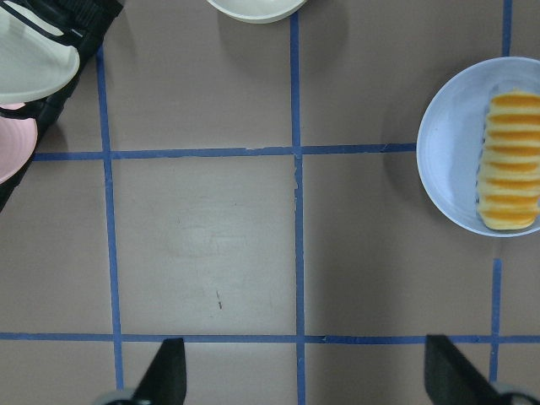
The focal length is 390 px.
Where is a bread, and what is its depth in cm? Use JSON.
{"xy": [509, 173], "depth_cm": 42.9}
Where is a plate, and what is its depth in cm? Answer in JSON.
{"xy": [450, 132], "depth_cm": 46.4}
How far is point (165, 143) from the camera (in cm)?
48.8
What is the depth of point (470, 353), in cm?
48.9
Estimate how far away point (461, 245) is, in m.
0.478
